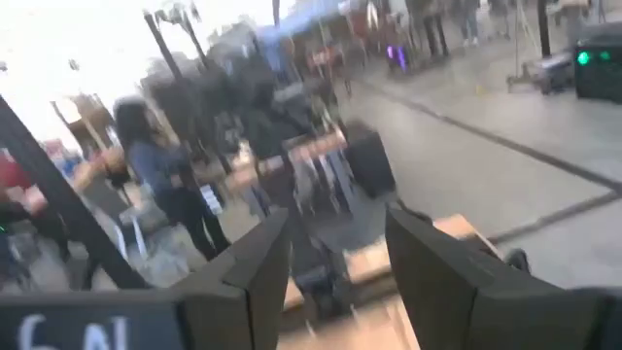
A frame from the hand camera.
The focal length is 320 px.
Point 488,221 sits 2.09m from the camera.
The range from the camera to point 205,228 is 2.31m.
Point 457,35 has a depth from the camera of 4.48m.
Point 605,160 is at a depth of 2.19m.
